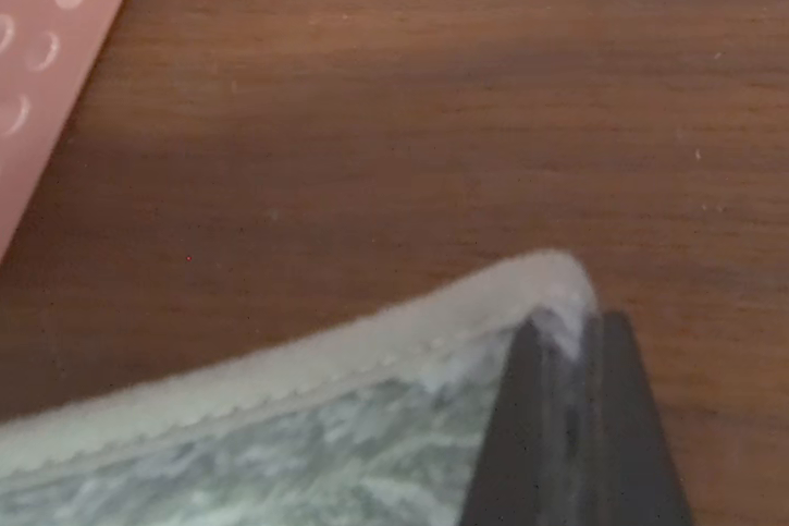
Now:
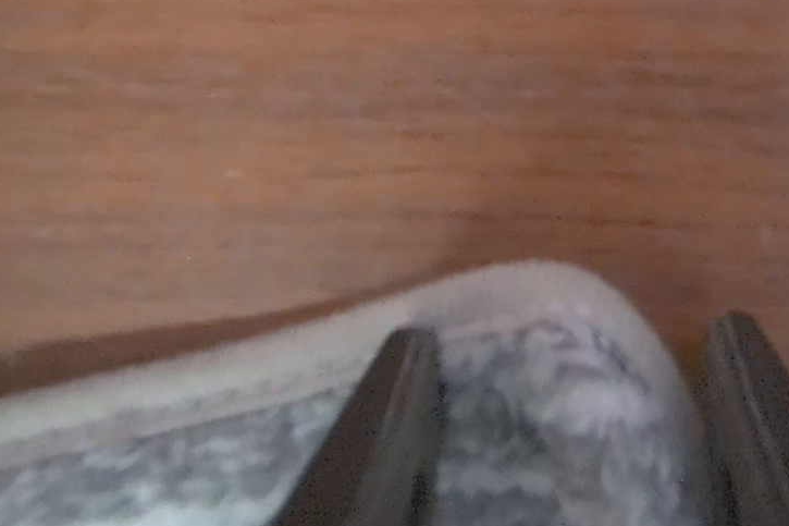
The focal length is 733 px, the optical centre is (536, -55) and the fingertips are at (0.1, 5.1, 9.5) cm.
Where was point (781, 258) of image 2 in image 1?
[688, 146]
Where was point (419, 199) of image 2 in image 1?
[494, 121]
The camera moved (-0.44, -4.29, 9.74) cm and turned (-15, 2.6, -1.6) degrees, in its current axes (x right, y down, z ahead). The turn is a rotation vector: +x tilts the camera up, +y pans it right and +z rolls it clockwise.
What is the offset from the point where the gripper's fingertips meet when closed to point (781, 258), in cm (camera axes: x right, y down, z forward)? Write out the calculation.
Same point in image 1: (688, 146)
Lens distortion: small
Without the rotation = (688, 146) rotated by (15, -2.6, 1.6) degrees = (646, -48)
Shift in y = -48 - 258 = -306 px
Pixels from centre = -48 - (-55) = 7 px
Depth = (focal length × move down - pixels from centre × move ahead) / shift = (733 × (-4.29) - 7 × 9.74) / (-306) = (-3144.57 - 68.18) / (-306) = -3212.75 / (-306) = 10.5 cm
Right of the camera ≈ 3.5 cm
Down from the camera ≈ 4.2 cm
From the fingertips = (right, down, depth) - fingertips = (3.5, 4.2, 10.5) - (0.1, 5.1, 9.5) = (3.4, -0.9, 1.0) cm
Between the fingers? maybe
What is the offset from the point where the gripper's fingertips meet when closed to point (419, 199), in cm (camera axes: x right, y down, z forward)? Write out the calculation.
Same point in image 1: (494, 121)
Lens distortion: small
Without the rotation = (494, 121) rotated by (15, -2.6, 1.6) degrees = (460, -76)
Shift in y = -76 - 199 = -275 px
Pixels from centre = -76 - (-55) = -21 px
Depth = (focal length × move down - pixels from centre × move ahead) / shift = (733 × (-4.29) - (-21) × 9.74) / (-275) = (-3144.57 - (-204.54)) / (-275) = -2940.03 / (-275) = 10.7 cm
Right of the camera ≈ -1.7 cm
Down from the camera ≈ 3.5 cm
From the fingertips = (right, down, depth) - fingertips = (-1.7, 3.5, 10.7) - (0.1, 5.1, 9.5) = (-1.8, -1.6, 1.2) cm
Between the fingers? no
